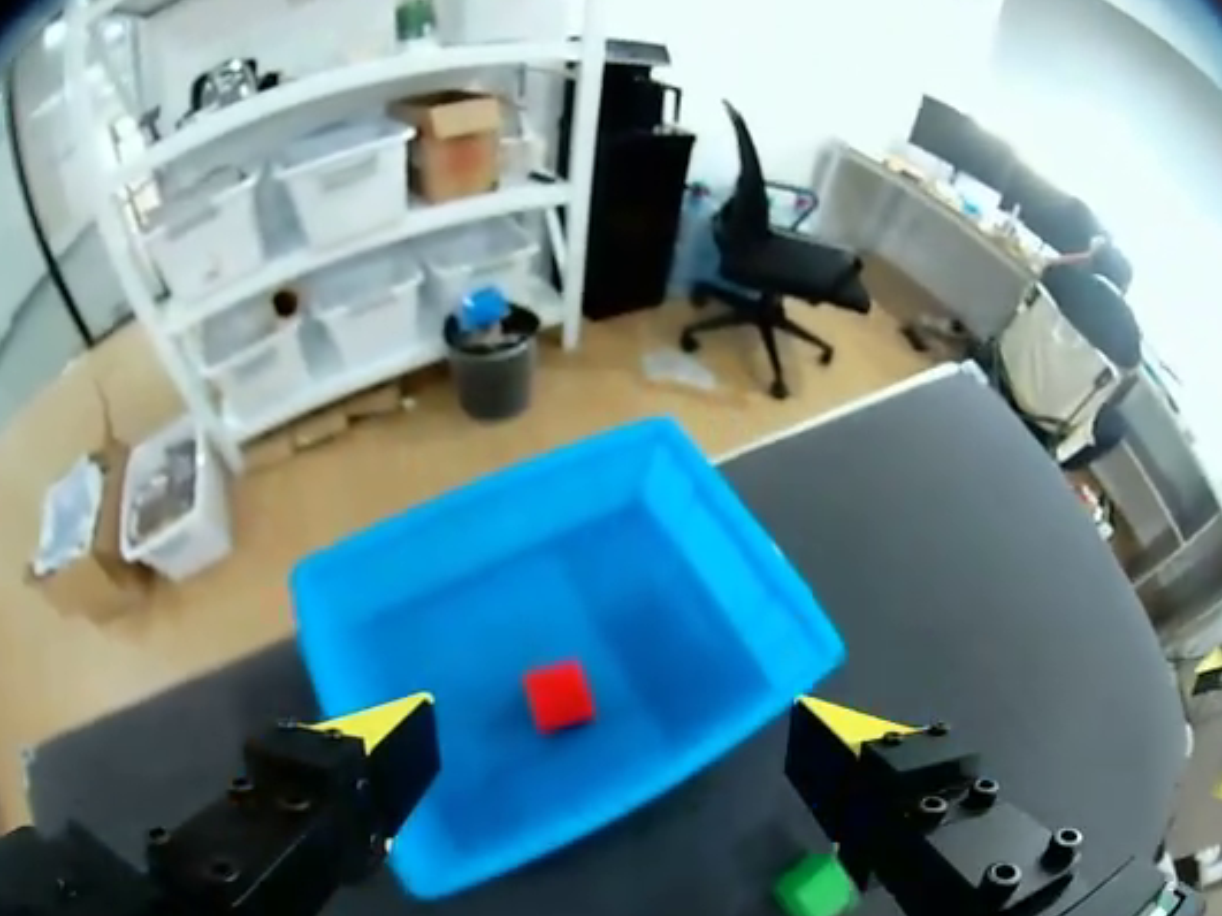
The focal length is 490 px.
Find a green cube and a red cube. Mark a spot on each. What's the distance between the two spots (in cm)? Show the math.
Green cube: at (815, 889), depth ~ 18.5 cm
Red cube: at (562, 693), depth ~ 22.9 cm
Gap in the image plane ~ 17.0 cm
Depth gap = 22.9 - 18.5 = 4.4 cm
Straight-line distance = sqrt(gap in the image plane**2 + depth gap**2) = sqrt(17.0**2 + 4.4**2) = 17.6 cm
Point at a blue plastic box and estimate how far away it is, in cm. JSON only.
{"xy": [615, 516], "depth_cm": 31.9}
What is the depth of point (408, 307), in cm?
108.5
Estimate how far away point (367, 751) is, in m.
0.073
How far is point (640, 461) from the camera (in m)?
0.290
